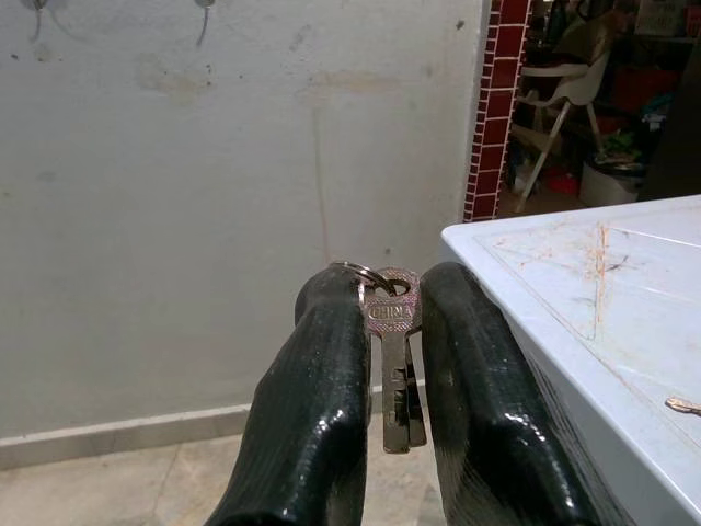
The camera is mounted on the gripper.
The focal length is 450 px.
Checking pixel (225, 185) against pixel (480, 342), the farther from the camera turns out to be pixel (225, 185).
In this photo, of pixel (662, 298) and pixel (365, 102), the one closer to the camera is pixel (662, 298).
In this image, the depth of pixel (528, 275) is roughly 39.3 centimetres.
Pixel (386, 107) has a depth from the camera of 81.0 centimetres.
The camera's distance to pixel (658, 478) comes out to 22.9 centimetres.
